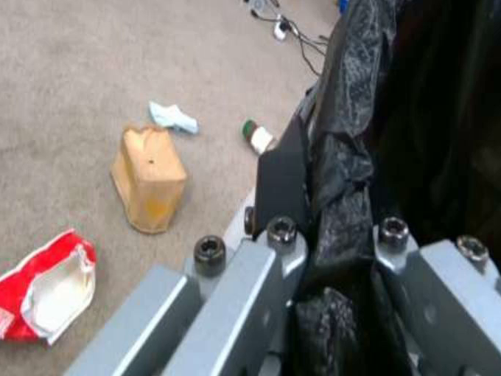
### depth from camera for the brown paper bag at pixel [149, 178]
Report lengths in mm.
Approx. 640 mm

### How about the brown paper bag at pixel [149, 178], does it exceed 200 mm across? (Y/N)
N

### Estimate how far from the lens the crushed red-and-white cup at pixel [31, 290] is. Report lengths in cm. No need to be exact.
Approx. 45 cm

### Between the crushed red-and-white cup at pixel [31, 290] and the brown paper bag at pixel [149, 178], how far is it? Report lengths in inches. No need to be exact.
Approx. 9 in

